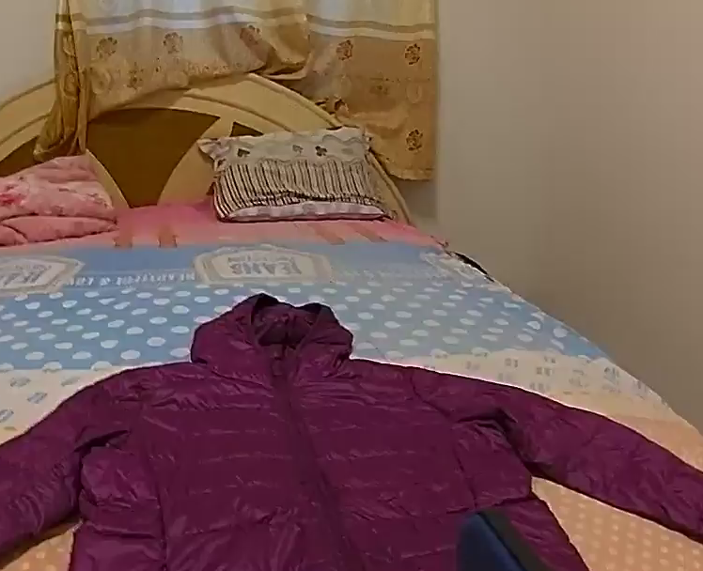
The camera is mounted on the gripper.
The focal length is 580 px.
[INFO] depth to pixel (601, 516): 49.3 cm
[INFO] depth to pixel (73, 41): 167.8 cm
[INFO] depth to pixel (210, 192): 199.5 cm
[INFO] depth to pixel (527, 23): 215.2 cm
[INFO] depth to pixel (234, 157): 187.1 cm
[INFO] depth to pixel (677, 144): 151.2 cm
